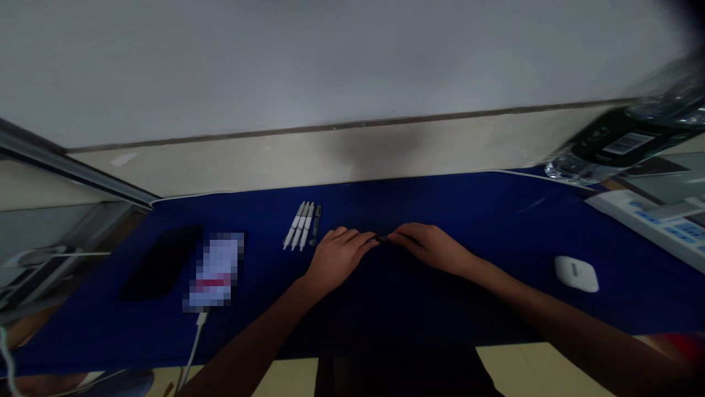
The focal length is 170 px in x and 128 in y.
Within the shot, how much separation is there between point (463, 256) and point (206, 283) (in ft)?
1.321

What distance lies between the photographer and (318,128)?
31.6 centimetres

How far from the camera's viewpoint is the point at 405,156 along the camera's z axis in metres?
0.385

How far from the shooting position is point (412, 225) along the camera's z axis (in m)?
0.286

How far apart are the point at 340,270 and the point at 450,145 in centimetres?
38.4

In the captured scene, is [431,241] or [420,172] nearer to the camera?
[431,241]

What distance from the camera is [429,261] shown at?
9.98 inches

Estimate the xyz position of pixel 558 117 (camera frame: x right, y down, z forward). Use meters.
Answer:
(0.386, -0.202, 0.335)

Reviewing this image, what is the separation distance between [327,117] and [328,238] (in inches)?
11.05

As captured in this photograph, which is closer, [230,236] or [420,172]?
[230,236]

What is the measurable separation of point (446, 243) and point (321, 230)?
237 mm

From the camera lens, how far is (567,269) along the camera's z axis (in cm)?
26.7

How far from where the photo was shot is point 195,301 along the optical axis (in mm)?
279

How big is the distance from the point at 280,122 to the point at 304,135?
0.050m

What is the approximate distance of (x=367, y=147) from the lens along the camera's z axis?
1.162 feet

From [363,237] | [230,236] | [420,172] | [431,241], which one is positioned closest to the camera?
[431,241]

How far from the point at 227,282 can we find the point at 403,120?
48.0 centimetres

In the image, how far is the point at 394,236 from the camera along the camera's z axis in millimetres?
287

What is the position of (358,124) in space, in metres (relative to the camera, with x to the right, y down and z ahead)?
(-0.003, -0.175, 0.318)

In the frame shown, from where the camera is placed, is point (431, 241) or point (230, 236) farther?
point (230, 236)

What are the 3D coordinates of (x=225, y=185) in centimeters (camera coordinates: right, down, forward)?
(-33.3, -3.5, 42.8)

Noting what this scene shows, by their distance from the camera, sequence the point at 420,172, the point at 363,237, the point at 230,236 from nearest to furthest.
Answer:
the point at 363,237, the point at 230,236, the point at 420,172

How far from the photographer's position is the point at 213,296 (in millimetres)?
281
